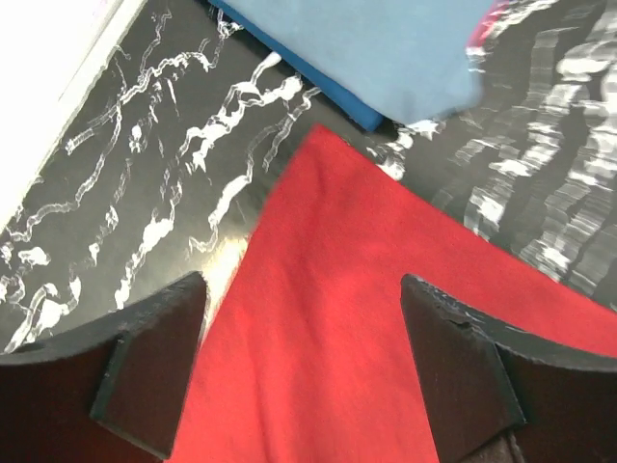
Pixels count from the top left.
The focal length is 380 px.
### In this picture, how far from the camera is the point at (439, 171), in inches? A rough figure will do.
12

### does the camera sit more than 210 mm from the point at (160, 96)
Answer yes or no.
Yes.

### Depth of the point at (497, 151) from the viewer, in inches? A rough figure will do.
12

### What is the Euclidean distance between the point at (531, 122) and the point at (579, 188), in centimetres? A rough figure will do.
7

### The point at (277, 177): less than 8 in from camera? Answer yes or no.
No.

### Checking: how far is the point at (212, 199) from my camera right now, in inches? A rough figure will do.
12

